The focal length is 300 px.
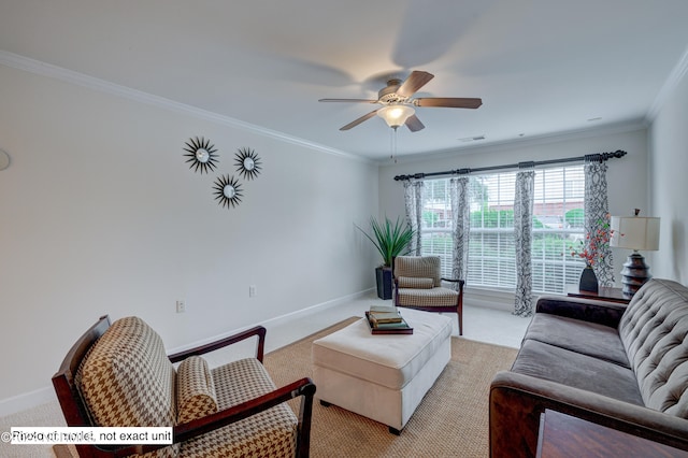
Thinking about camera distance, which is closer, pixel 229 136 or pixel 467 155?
pixel 229 136

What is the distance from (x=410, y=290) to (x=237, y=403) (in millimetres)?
2659

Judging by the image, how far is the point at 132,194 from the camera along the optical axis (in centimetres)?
270

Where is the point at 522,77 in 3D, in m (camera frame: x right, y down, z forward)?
(1.44, -1.21, 2.43)

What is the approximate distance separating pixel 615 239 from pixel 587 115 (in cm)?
146

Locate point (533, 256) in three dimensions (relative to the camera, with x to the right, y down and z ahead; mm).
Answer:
(2720, 393, 4348)

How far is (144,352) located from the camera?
3.92ft

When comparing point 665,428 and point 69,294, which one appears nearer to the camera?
point 665,428

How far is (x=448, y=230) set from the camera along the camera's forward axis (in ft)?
16.7

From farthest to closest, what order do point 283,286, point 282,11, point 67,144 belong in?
point 283,286
point 67,144
point 282,11

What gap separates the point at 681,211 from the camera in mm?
2428

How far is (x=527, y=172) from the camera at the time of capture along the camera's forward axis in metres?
4.25

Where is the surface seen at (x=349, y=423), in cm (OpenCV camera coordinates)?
(4, 128, 200)

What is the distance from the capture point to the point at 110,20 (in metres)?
1.72

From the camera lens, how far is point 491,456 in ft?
4.03

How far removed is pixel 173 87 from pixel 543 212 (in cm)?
468

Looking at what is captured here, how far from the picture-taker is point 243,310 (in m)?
3.55

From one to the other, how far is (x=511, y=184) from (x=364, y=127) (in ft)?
8.02

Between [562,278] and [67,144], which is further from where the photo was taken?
[562,278]

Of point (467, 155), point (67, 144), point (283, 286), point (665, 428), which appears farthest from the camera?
point (467, 155)

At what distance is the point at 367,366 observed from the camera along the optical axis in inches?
76.2

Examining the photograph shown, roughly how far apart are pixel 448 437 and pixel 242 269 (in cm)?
262

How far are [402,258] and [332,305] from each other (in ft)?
4.60
